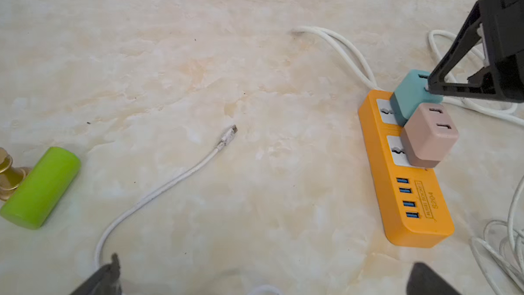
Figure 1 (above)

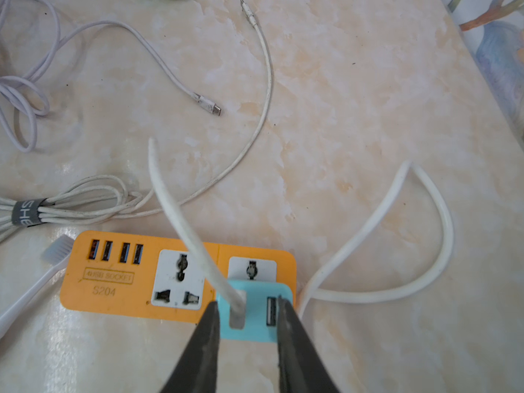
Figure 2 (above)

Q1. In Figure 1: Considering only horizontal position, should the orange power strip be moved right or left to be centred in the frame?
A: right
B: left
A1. B

